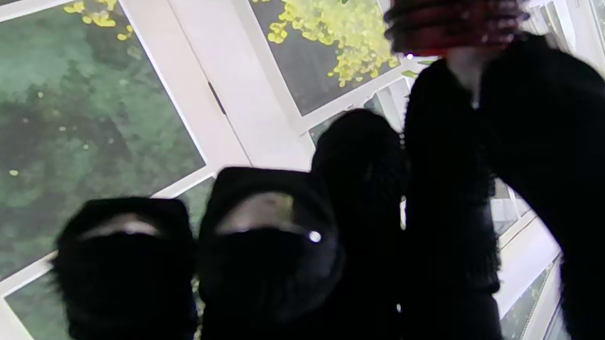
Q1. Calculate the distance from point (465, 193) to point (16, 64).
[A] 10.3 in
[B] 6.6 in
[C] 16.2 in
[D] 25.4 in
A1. [C] 16.2 in

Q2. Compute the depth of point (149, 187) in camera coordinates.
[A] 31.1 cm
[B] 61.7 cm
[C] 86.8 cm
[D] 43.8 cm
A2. [D] 43.8 cm

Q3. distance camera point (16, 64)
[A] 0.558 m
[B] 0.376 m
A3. [B] 0.376 m

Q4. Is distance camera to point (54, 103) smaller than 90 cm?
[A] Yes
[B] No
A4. [A] Yes

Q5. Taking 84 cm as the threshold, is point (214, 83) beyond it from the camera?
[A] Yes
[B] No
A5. [B] No

